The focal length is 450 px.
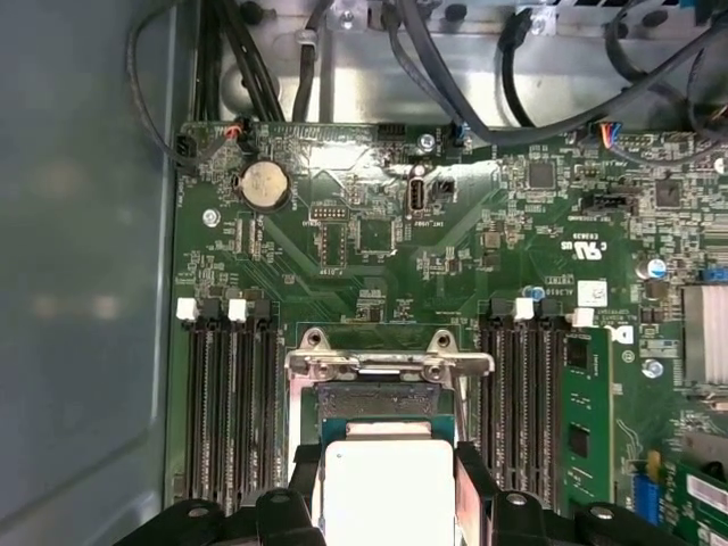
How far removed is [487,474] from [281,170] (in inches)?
5.55

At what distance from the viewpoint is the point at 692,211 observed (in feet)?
0.663

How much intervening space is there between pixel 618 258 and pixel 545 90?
0.290 ft

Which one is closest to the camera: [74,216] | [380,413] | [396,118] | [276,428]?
[74,216]

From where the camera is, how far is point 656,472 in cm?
18.4

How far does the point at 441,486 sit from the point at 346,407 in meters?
0.041

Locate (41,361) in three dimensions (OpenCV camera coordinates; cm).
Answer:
(-8.5, 2.2, 11.9)

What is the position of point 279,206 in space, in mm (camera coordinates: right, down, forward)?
(-36, -31, 197)

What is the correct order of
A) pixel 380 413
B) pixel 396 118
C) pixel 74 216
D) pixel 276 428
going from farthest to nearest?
pixel 396 118 > pixel 276 428 > pixel 380 413 > pixel 74 216

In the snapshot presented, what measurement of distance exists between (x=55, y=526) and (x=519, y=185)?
206 millimetres

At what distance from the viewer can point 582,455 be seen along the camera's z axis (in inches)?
6.86

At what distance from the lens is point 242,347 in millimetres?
191

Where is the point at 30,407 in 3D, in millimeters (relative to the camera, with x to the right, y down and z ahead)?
(-85, 33, 115)

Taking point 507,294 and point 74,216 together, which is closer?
point 74,216

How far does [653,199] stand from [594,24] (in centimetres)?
9.4

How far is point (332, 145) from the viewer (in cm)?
20.1

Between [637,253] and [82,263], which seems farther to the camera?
[637,253]

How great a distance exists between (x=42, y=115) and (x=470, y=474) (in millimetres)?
151

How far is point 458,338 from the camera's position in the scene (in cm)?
19.6

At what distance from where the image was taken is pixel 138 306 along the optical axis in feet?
0.565

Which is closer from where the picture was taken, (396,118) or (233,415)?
(233,415)

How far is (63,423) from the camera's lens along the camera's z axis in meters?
0.128

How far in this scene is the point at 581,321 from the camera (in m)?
0.178
